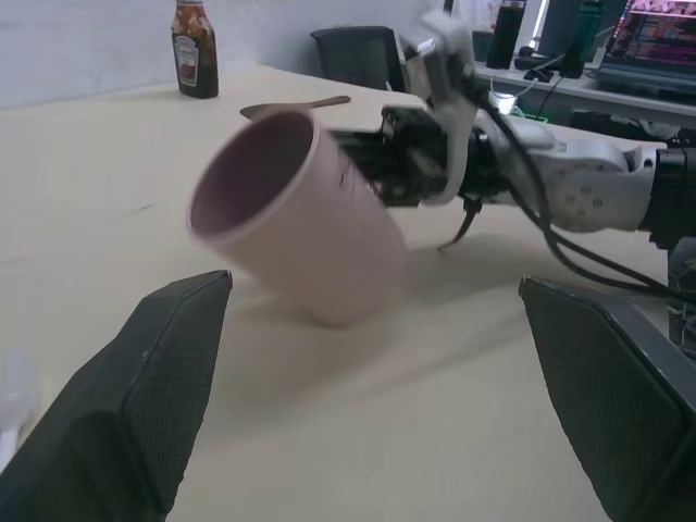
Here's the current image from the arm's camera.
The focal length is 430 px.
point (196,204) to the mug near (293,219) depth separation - 0.031 metres
